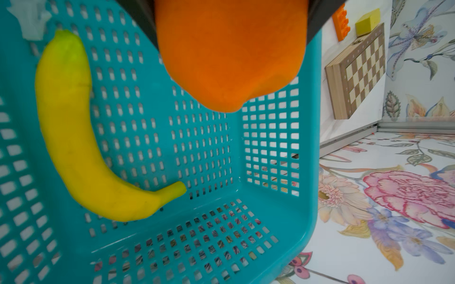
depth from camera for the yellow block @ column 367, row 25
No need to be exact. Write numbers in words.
thirty-seven centimetres
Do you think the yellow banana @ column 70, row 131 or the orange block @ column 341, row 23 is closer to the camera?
the yellow banana
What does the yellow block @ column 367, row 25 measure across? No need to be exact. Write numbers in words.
four centimetres
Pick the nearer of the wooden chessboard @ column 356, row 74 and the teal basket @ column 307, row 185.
the teal basket
